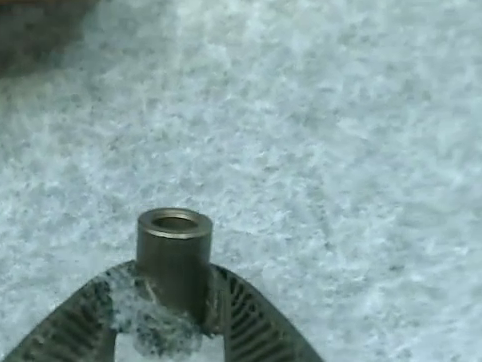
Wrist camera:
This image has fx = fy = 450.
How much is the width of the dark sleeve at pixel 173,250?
Maybe 1.7 centimeters.

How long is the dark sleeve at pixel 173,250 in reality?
It comes to about 2.4 centimeters.

